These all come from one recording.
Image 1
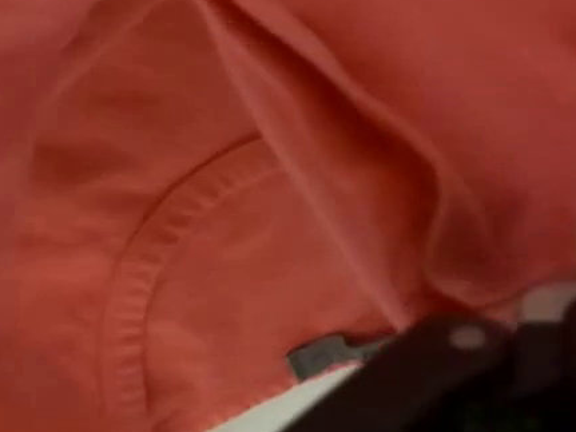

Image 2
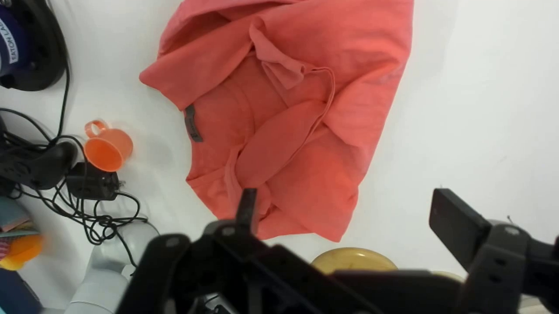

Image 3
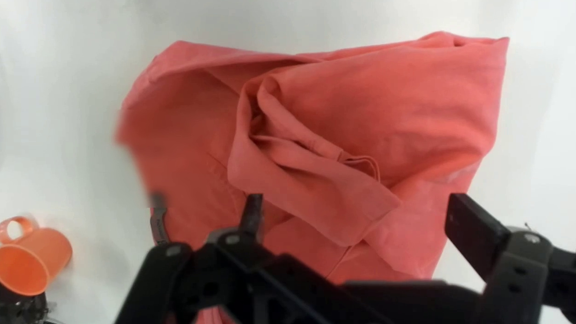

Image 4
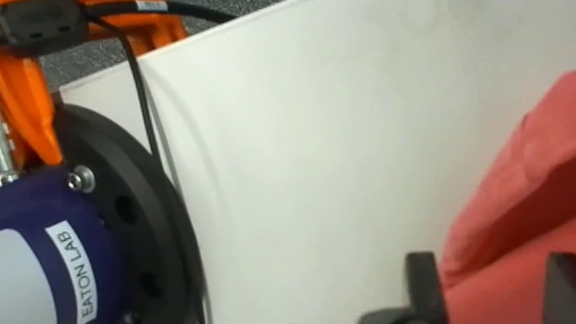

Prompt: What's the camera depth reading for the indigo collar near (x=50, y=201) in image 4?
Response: Relative to the camera, the indigo collar near (x=50, y=201) in image 4 sits at a depth of 351 millimetres.

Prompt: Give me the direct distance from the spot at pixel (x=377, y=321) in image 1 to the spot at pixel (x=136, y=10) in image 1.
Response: The spot at pixel (x=136, y=10) in image 1 lies at a distance from the spot at pixel (x=377, y=321) in image 1 of about 135 millimetres.

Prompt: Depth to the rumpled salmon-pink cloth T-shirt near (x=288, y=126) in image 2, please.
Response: The rumpled salmon-pink cloth T-shirt near (x=288, y=126) in image 2 lies at roughly 384 millimetres from the camera.

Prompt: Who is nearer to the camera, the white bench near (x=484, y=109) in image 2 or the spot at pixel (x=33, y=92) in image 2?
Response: Out of the white bench near (x=484, y=109) in image 2 and the spot at pixel (x=33, y=92) in image 2, closest to the camera is the white bench near (x=484, y=109) in image 2.

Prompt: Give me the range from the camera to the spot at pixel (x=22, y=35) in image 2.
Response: The camera depth at the spot at pixel (x=22, y=35) in image 2 is 402 millimetres.

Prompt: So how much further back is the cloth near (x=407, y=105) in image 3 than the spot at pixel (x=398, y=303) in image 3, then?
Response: The front-to-back separation from the spot at pixel (x=398, y=303) in image 3 back to the cloth near (x=407, y=105) in image 3 is 137 millimetres.

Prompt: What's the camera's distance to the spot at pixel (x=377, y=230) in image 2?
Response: The spot at pixel (x=377, y=230) in image 2 lies at roughly 519 millimetres from the camera.

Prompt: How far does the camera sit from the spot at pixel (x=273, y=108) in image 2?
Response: The distance between the lens and the spot at pixel (x=273, y=108) in image 2 is 419 millimetres.

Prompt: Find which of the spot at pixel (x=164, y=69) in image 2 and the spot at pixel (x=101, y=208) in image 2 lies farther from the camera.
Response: Seen from the camera, of the spot at pixel (x=164, y=69) in image 2 and the spot at pixel (x=101, y=208) in image 2 the further one is the spot at pixel (x=101, y=208) in image 2.

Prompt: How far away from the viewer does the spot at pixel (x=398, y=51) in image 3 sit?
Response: The spot at pixel (x=398, y=51) in image 3 appears at a camera distance of 216 millimetres.

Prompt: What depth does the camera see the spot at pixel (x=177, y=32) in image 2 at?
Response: The spot at pixel (x=177, y=32) in image 2 is at a depth of 359 millimetres.

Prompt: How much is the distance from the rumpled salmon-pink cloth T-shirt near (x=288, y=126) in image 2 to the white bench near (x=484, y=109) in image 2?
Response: The real-world distance between the rumpled salmon-pink cloth T-shirt near (x=288, y=126) in image 2 and the white bench near (x=484, y=109) in image 2 is approximately 237 millimetres.

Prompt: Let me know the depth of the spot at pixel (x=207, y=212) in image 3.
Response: Along the camera's viewing axis, the spot at pixel (x=207, y=212) in image 3 is 315 millimetres out.

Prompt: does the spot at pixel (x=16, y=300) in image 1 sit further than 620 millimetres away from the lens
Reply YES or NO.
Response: NO

